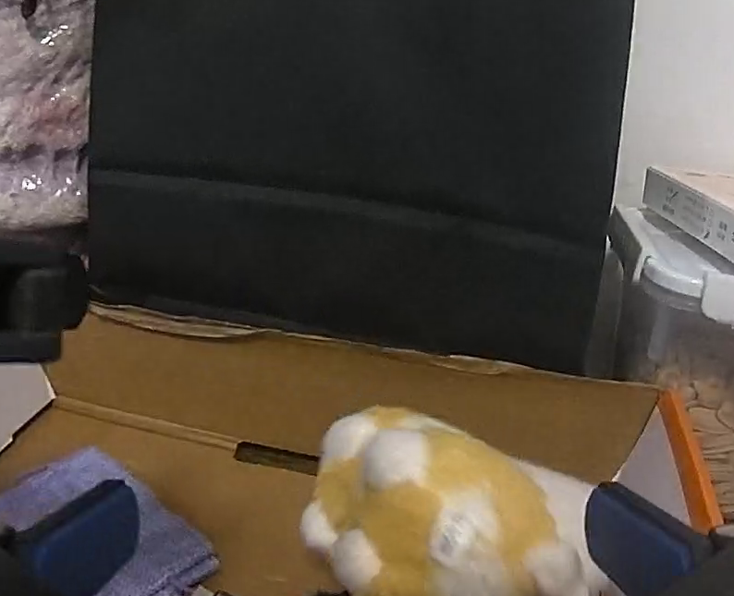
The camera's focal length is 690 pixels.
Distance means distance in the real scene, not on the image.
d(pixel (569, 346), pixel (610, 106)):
10 cm
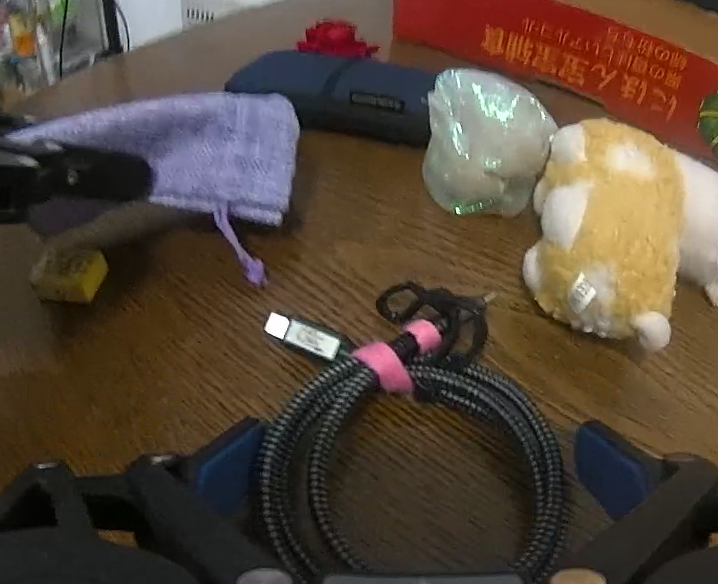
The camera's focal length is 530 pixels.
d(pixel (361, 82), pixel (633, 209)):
17 cm
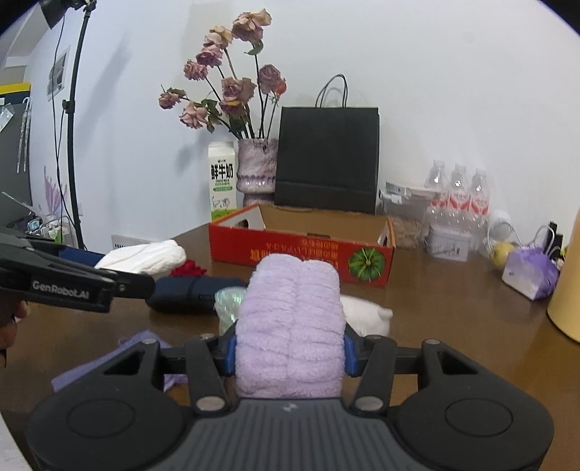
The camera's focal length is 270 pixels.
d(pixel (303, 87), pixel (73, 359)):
80 cm
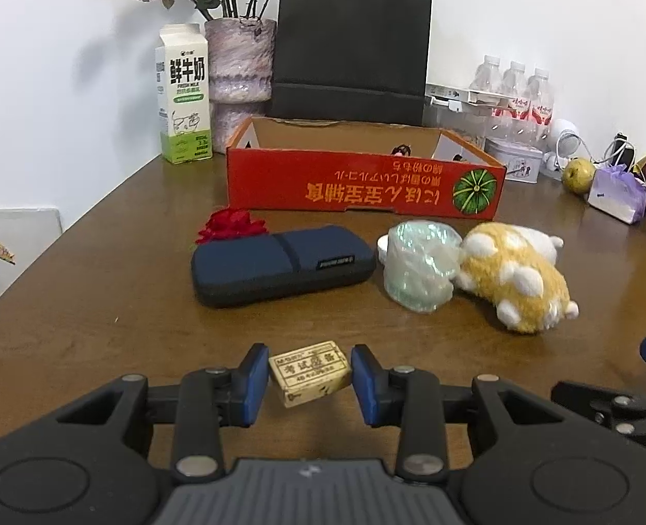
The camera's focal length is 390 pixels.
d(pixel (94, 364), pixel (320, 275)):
17 cm
